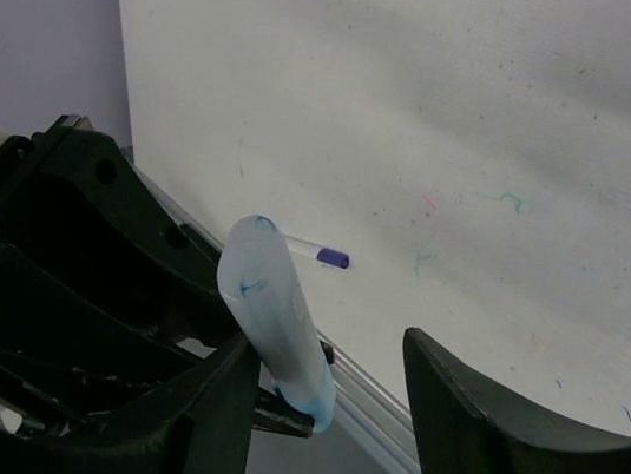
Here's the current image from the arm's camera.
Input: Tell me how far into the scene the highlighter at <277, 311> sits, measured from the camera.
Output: About 11.2 cm
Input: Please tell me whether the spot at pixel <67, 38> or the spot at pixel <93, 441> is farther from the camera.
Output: The spot at pixel <67, 38>
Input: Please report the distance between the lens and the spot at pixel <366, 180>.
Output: About 36.5 cm
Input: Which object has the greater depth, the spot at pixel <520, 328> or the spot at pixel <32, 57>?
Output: The spot at pixel <32, 57>
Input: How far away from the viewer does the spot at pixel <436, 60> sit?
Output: About 28.7 cm
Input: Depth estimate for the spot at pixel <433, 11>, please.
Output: About 27.8 cm
